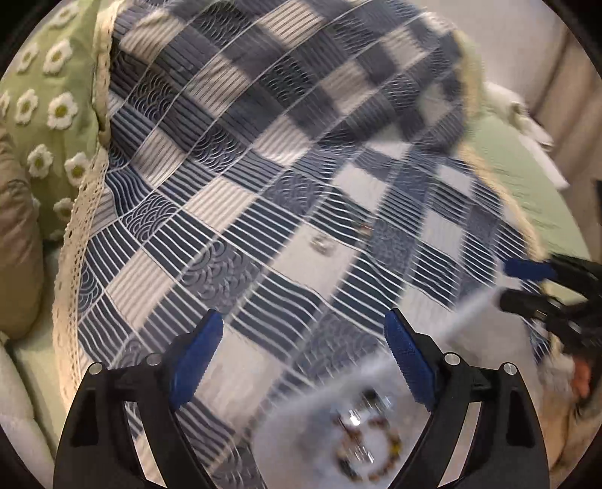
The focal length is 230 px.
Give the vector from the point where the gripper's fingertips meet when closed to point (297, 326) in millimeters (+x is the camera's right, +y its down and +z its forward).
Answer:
(-2, 38, 83)

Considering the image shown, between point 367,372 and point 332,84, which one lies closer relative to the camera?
point 367,372

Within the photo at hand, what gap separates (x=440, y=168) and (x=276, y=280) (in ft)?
1.181

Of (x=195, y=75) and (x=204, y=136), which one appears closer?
(x=195, y=75)

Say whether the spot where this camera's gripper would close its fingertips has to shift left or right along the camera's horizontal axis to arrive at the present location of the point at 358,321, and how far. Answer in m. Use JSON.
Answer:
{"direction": "right", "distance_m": 0.059}

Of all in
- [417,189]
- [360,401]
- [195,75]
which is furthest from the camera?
[417,189]

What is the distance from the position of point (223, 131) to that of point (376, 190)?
24.9 cm

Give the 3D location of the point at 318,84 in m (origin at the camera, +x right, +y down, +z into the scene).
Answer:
(0.030, -0.259, 0.293)

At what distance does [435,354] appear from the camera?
7.1 cm

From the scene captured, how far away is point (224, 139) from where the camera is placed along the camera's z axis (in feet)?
1.036

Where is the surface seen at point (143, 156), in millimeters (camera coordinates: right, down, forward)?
(-243, -145, 276)

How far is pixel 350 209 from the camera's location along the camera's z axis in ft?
0.977

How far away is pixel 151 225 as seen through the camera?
257 mm

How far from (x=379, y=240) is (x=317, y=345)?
0.149 m

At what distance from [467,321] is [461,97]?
46.0cm

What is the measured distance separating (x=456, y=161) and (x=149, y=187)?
0.583 m

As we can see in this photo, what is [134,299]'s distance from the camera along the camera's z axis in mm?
203

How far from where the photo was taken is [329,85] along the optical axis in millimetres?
298

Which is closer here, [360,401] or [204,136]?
[360,401]

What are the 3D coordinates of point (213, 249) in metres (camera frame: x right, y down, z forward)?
(-0.098, -0.001, 0.249)

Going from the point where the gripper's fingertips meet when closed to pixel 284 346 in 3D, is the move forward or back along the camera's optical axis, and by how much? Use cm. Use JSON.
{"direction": "forward", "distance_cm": 7.1}

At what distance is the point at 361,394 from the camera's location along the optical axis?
0.180 m

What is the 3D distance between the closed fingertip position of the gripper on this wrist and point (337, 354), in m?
0.102

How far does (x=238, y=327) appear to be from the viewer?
20.6 cm

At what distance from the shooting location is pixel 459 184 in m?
0.334

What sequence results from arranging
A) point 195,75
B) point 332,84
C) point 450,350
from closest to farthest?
point 450,350, point 195,75, point 332,84

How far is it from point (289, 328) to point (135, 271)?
0.620ft
